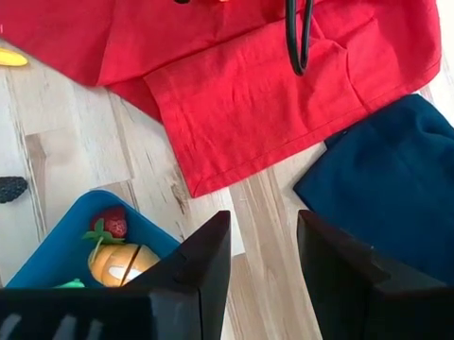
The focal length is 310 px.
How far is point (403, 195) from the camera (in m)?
0.353
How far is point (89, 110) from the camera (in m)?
0.296
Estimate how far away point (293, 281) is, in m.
0.322
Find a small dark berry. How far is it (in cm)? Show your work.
Location: (8, 188)
Edges: (8, 177), (8, 201)
Apparent size = 201 - 177 = 24 px
True size: about 2.1 cm
Depth = focal length * true size / apparent size = 310 * 2.1 / 24 = 27.1 cm
